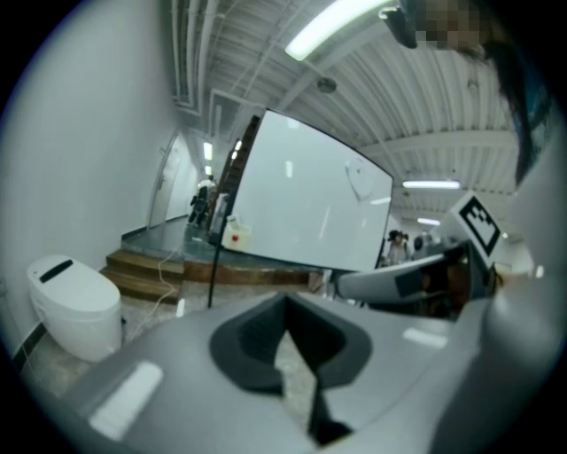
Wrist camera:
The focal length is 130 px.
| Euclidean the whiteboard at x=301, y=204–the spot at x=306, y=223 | 11.6 cm |
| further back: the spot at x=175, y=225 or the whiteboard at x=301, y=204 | The spot at x=175, y=225 |
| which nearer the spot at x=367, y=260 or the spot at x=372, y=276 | The spot at x=372, y=276 |
